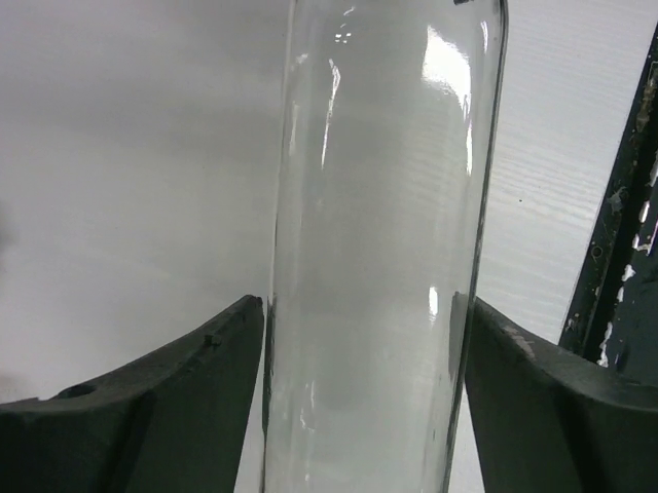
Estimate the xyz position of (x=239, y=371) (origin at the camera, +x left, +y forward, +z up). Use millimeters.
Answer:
(24, 120, -33)

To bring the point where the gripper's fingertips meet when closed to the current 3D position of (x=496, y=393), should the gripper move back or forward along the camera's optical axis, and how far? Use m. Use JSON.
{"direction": "back", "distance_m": 0.045}

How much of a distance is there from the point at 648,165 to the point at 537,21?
0.098 metres

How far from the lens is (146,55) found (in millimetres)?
248

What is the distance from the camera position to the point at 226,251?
0.247 metres

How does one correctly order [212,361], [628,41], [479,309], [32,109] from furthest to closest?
[32,109], [628,41], [479,309], [212,361]

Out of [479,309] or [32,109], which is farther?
[32,109]

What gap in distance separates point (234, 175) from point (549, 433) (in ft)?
0.673

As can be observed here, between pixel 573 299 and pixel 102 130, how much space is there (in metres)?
0.273

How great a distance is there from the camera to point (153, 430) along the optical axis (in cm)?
7.3

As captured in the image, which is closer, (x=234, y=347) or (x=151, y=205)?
(x=234, y=347)

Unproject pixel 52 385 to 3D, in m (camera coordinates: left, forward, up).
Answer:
(0.154, 0.259, -0.078)

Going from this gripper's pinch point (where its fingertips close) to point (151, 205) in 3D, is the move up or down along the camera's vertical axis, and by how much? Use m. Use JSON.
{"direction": "up", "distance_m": 0.041}

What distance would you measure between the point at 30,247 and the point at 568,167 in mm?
297

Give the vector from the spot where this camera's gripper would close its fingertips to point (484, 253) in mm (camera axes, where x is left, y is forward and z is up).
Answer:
(-74, 84, 15)

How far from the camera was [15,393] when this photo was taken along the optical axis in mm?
261

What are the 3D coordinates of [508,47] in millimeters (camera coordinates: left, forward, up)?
(-96, 229, 106)

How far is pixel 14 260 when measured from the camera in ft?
0.849

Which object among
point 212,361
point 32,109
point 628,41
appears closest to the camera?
point 212,361

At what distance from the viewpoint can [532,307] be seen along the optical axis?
23.2 cm

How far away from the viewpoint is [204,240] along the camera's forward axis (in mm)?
248

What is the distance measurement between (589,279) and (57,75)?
31.1 centimetres

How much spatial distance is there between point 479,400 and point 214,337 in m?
0.072

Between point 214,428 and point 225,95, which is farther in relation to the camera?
point 225,95

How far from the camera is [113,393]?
0.241ft

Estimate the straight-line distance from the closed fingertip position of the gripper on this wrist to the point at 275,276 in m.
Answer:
0.100

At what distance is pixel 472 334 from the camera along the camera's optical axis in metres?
0.125
